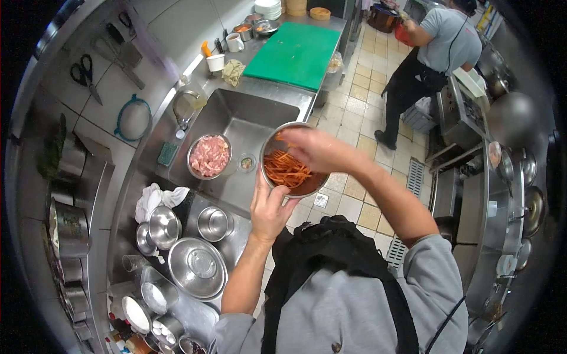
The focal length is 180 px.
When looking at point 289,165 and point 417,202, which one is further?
point 289,165

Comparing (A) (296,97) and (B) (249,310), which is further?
(A) (296,97)

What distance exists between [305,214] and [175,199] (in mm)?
1135

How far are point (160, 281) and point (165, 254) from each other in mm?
136

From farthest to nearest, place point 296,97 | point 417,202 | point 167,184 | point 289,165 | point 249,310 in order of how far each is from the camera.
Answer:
point 296,97
point 167,184
point 289,165
point 249,310
point 417,202

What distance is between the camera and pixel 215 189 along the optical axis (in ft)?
3.356

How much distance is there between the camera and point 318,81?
765 millimetres

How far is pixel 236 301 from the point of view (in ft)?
1.036

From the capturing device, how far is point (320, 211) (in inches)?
61.18

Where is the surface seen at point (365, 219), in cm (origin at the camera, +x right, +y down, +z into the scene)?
(72.4, 39.0, 148.4)

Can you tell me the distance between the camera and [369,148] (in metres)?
1.671

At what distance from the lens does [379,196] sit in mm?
299

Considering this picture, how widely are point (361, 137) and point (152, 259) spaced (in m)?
1.949

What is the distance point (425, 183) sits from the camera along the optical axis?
159.9 cm

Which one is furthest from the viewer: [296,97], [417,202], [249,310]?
[296,97]

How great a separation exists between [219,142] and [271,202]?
0.588 metres

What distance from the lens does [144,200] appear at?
64.2 cm

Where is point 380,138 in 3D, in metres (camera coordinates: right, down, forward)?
(0.980, -0.389, 1.669)

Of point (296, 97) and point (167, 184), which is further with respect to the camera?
point (296, 97)

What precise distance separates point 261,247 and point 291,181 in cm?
17.3

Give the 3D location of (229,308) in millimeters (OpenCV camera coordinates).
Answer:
(-122, 291, 307)

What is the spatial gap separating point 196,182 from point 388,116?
173.5cm

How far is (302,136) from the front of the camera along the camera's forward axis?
315 millimetres
